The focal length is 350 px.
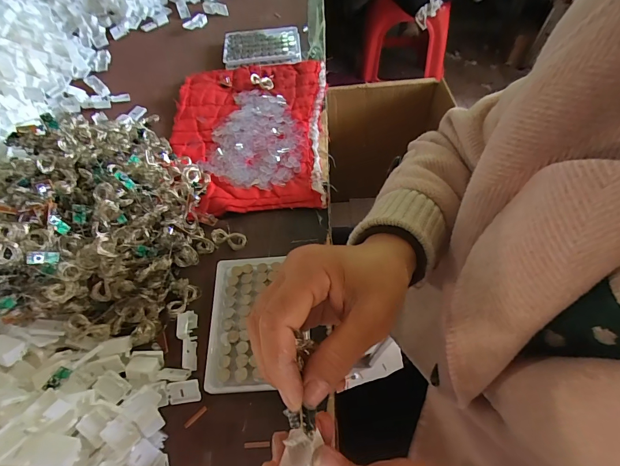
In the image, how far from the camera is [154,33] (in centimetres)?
69.4

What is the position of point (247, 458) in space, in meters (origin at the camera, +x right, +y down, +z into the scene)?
(-0.052, 0.187, 0.289)

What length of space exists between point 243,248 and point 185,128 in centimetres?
23.2

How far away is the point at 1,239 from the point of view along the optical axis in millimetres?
279

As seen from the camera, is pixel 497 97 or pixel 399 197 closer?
pixel 399 197

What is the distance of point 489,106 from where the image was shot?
32.4cm

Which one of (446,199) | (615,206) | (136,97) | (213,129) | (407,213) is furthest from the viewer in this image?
(136,97)

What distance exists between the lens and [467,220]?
0.257 meters

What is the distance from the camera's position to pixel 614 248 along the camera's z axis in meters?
0.167

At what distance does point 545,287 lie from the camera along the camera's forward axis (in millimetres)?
191

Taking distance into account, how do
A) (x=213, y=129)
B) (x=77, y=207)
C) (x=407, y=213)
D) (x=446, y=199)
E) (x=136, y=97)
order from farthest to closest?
1. (x=136, y=97)
2. (x=213, y=129)
3. (x=77, y=207)
4. (x=446, y=199)
5. (x=407, y=213)

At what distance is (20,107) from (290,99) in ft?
1.322

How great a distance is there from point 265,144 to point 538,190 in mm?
355

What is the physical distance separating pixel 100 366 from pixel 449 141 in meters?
0.390

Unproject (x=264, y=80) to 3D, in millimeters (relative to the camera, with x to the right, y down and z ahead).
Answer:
(-73, -242, 552)

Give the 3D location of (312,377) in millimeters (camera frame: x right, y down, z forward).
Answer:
(1, 77, 186)

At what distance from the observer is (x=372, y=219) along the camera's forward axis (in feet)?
0.886

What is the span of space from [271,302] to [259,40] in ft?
1.858

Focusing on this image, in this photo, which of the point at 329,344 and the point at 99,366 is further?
the point at 99,366

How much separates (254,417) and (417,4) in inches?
51.78

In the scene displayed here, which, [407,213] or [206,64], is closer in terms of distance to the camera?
[407,213]

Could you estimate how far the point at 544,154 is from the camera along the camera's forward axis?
215 millimetres

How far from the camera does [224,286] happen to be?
1.175 feet
